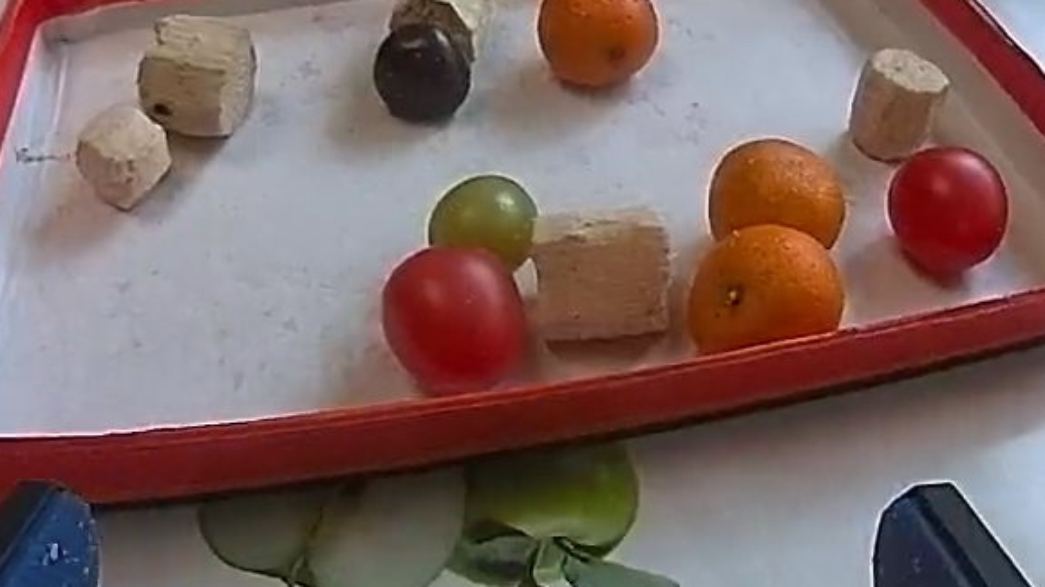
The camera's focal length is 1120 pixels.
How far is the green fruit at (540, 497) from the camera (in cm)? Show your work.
Actual span ≈ 3.6 cm
Opposite edges: (467, 497), (637, 497)
Apparent span = 637 - 467 = 170 px
Depth = focal length · actual span / apparent span = 1120 · 3.6 / 170 = 23.7 cm
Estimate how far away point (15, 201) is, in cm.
29.9
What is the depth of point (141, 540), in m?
0.220
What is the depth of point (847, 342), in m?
0.225
